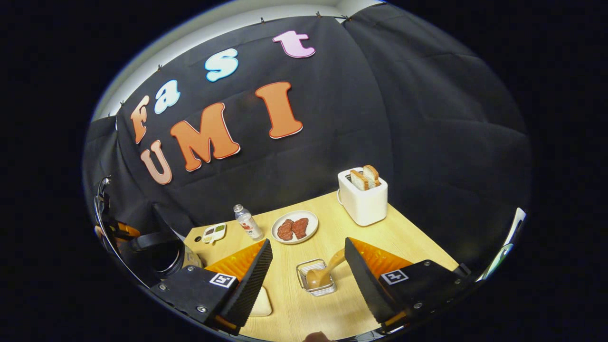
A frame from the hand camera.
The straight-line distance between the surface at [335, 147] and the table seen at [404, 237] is 57.4 cm.
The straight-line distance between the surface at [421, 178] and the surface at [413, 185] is 7.6 cm.
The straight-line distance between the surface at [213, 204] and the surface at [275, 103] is 73.7 cm.
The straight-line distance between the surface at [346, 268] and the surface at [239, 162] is 69.3 cm.
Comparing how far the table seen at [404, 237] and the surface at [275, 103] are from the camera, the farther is the surface at [275, 103].
